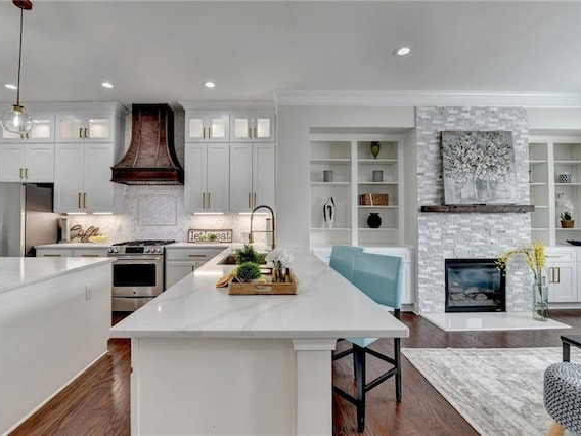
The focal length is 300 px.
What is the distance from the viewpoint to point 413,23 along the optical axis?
102 inches

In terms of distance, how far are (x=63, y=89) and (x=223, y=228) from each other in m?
2.78

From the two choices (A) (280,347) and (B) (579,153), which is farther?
(B) (579,153)

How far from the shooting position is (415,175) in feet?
13.4

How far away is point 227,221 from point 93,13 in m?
2.95

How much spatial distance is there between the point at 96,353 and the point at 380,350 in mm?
2572

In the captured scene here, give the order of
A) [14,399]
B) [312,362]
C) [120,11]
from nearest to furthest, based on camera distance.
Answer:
1. [312,362]
2. [14,399]
3. [120,11]

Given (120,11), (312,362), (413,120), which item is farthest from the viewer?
(413,120)

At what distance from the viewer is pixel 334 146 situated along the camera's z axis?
187 inches

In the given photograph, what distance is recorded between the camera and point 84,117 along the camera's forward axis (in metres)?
4.24

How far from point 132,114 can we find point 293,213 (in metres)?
2.79

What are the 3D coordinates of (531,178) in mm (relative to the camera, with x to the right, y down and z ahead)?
(3800, -621, 4843)

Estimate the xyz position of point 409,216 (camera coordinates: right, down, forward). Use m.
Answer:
(1.69, -0.02, 4.31)

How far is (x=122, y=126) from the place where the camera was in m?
4.52

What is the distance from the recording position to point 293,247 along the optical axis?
395cm

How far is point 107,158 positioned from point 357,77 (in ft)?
11.8

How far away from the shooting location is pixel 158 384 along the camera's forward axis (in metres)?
1.05

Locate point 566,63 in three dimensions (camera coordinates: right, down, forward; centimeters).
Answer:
(300, -168, 336)

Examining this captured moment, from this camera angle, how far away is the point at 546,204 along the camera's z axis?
4.68 metres

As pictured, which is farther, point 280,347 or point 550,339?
point 550,339

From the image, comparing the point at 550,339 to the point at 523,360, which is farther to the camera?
the point at 550,339

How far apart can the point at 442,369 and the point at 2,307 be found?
3124 millimetres

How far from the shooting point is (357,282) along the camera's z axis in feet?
7.37
